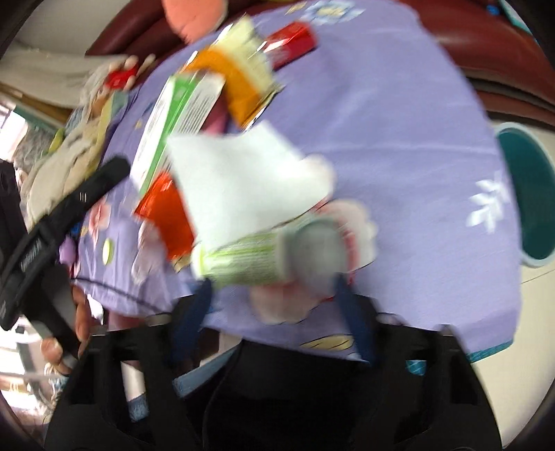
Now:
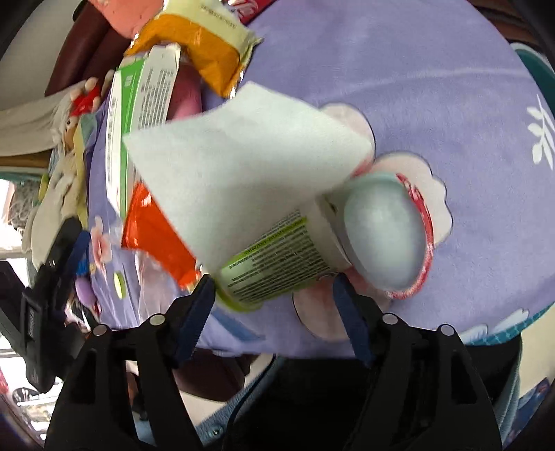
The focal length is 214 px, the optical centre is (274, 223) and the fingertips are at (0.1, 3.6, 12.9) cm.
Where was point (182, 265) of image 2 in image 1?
[176, 241]
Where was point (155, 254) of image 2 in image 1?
[159, 228]
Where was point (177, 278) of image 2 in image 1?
[169, 250]
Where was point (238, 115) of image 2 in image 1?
[248, 146]
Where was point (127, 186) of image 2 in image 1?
[155, 172]
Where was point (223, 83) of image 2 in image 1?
[244, 117]
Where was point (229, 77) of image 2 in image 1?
[249, 114]
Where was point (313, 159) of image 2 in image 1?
[289, 191]
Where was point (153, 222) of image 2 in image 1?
[164, 205]
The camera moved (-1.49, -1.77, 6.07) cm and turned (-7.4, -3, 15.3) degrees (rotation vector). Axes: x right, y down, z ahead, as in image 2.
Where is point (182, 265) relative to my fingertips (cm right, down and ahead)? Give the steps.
Same point in image 1: (176, 241)
Lens distortion: small
With the camera's turn undone = (176, 241) rotated by (7.4, 3, -15.3) degrees = (194, 237)
Shift in y = 237 - 265 = -28 px
Pixels from centre = 237 - 223 = 14 px
Depth = (focal length * move down - pixels from centre * move ahead) / shift = (214 * (-1.77) - 14 * 6.07) / (-28) = (-378.78 - 84.98) / (-28) = -463.76 / (-28) = 16.6 cm
Right of the camera ≈ -7.7 cm
Down from the camera ≈ 3.5 cm
Offset = (right, down, depth) - fingertips = (-7.7, 3.5, 16.6) - (0.1, 3.6, 12.9) = (-7.8, -0.1, 3.7) cm
Between the fingers? no
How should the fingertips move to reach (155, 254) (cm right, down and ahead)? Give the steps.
Same point in image 1: (159, 228)
Lens distortion: noticeable, but triangulation still works here
With the camera's turn undone = (159, 228) rotated by (7.4, 3, -15.3) degrees = (175, 229)
Shift in y = 229 - 254 = -25 px
Pixels from centre = 229 - 223 = 6 px
Depth = (focal length * move down - pixels from centre * move ahead) / shift = (214 * (-1.77) - 6 * 6.07) / (-25) = (-378.78 - 36.42) / (-25) = -415.2 / (-25) = 16.6 cm
Right of the camera ≈ -10.5 cm
Down from the camera ≈ 2.7 cm
Offset = (right, down, depth) - fingertips = (-10.5, 2.7, 16.6) - (0.1, 3.6, 12.9) = (-10.6, -0.9, 3.7) cm
Between the fingers? no
